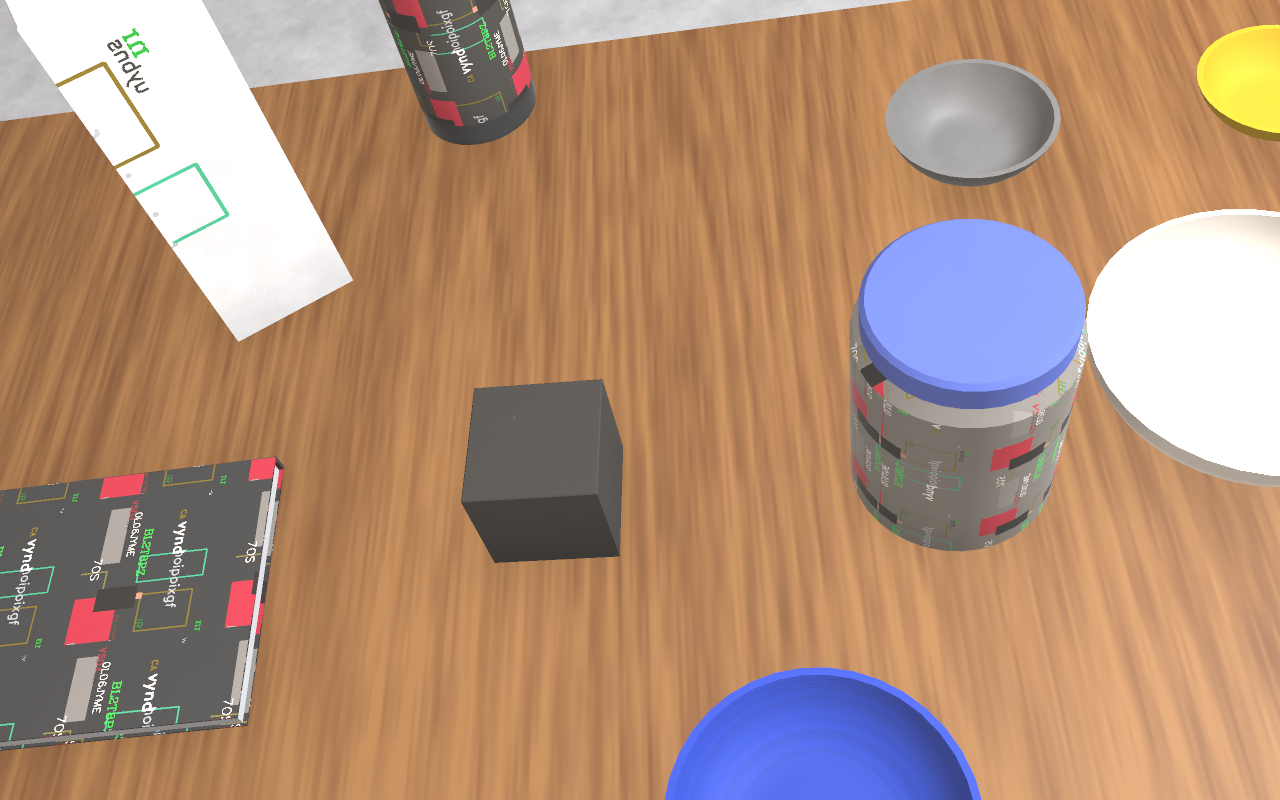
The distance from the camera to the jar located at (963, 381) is 0.414 meters.
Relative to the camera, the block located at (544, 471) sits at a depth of 0.497 meters.
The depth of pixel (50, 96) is 1.939 meters.
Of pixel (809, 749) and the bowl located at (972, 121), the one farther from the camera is the bowl located at (972, 121).
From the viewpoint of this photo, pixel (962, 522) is 0.484 meters away.
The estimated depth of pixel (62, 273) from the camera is 0.690 meters.
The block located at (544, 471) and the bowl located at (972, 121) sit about 0.319 meters from each other.
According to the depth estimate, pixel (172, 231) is 0.571 meters from the camera.
